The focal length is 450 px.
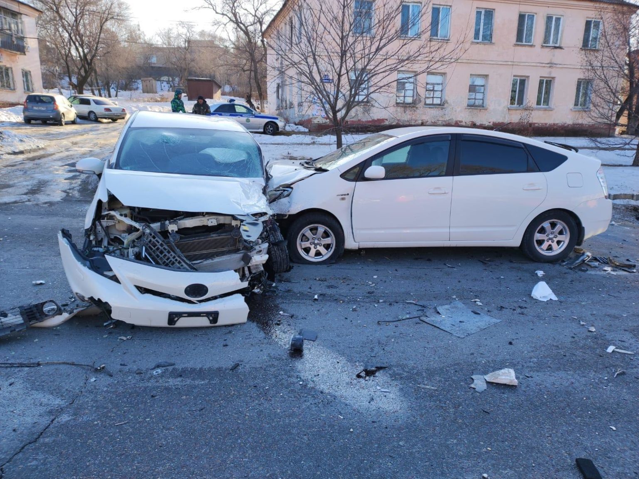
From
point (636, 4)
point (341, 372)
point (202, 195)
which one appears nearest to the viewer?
point (341, 372)

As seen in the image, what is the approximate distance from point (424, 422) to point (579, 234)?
4461 mm

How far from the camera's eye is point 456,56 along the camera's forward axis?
72.8 ft

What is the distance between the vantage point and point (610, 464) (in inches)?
106

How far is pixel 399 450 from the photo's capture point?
2754 mm

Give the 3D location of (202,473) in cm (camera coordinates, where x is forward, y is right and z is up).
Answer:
(250, -65, -130)

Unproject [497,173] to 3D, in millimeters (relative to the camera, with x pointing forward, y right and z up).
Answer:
(5945, 2345, 874)

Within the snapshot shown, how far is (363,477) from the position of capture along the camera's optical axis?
2533 millimetres

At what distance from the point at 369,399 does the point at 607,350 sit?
2.36 metres

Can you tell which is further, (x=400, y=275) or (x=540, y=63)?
(x=540, y=63)

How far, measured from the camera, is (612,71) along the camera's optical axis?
15421mm

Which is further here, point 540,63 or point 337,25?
point 540,63

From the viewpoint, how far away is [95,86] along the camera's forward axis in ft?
178

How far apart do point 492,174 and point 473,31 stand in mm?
20838

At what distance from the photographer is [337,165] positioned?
5.91 metres

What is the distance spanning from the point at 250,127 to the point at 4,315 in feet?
62.1

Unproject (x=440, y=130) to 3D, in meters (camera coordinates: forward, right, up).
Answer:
(5.95, 1.60, 1.44)

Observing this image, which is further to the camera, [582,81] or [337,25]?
[582,81]

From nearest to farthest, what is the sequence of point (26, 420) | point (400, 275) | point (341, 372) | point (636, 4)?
1. point (26, 420)
2. point (341, 372)
3. point (400, 275)
4. point (636, 4)

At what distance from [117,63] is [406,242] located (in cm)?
5932

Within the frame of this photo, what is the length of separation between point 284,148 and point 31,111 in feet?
49.7

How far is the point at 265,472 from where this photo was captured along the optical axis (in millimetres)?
2529

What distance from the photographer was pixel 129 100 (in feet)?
151
